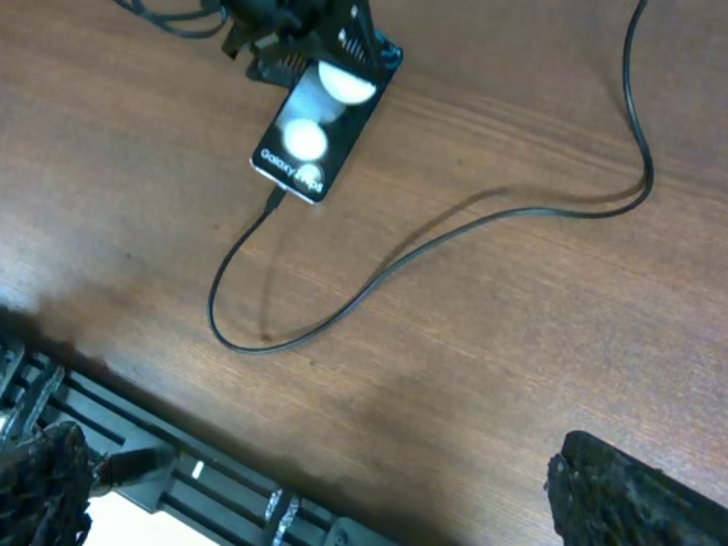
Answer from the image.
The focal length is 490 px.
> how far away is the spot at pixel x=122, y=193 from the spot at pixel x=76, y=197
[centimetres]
5.0 cm
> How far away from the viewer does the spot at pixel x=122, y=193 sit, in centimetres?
45.7 cm
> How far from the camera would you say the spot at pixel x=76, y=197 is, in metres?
0.462 m
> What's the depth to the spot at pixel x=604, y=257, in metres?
0.387 m
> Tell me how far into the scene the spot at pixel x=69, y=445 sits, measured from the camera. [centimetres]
8.4 cm
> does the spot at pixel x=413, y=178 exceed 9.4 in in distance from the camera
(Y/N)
Y
